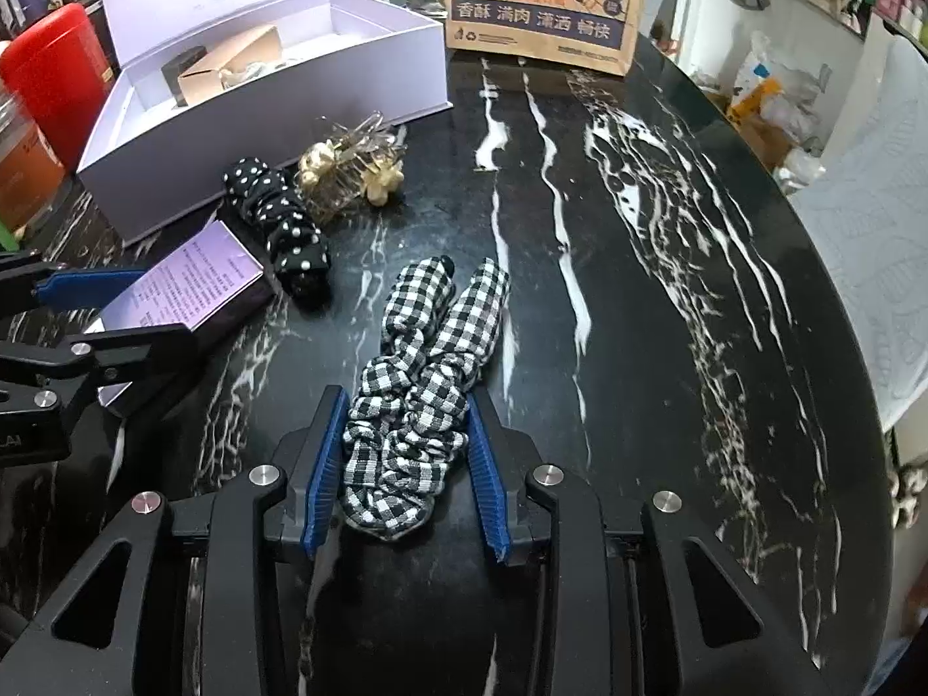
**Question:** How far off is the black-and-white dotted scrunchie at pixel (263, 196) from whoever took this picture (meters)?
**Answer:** ~0.171 m.

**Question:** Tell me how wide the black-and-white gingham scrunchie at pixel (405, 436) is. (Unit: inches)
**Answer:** ~1.2 in.

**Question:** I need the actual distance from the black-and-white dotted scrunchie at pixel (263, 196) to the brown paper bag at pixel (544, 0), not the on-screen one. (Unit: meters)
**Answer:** ~0.254 m.

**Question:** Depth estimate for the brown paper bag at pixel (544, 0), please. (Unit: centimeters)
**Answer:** ~23.7 cm.

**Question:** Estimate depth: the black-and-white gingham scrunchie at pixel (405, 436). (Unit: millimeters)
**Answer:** ~99 mm.

